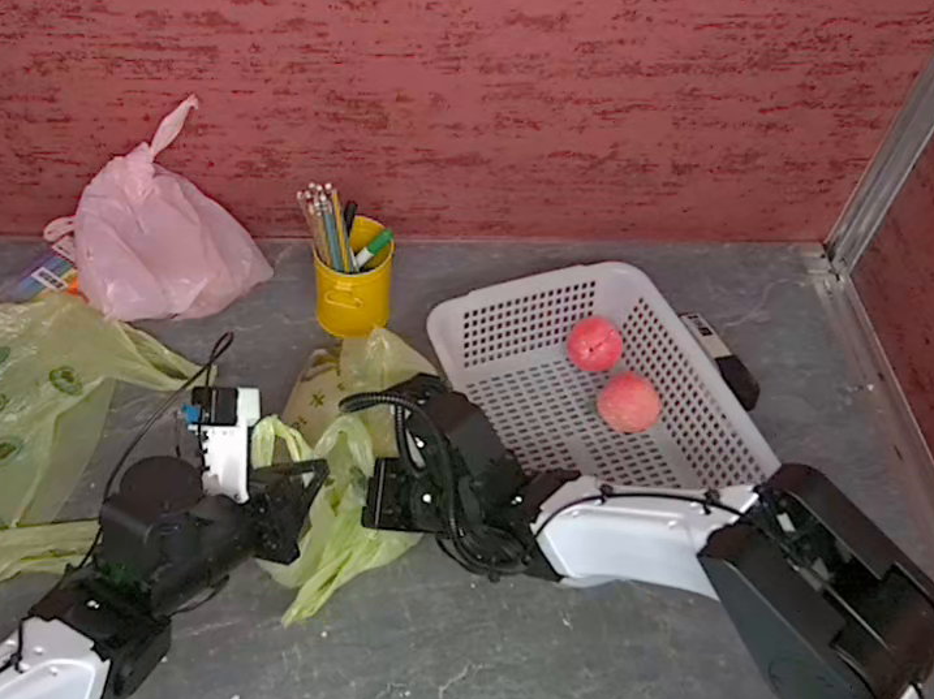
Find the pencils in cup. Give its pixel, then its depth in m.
(349, 241), 1.101 m
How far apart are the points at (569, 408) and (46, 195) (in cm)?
70.7
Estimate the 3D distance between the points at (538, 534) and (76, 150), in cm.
75.9
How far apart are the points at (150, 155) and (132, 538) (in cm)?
58.2
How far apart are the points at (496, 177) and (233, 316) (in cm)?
37.2
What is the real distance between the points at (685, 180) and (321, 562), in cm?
68.1
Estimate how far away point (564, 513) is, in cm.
67.1
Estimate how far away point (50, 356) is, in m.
1.064
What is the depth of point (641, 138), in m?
1.130
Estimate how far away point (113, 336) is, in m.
1.046
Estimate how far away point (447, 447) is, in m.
0.746
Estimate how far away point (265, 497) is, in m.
0.726
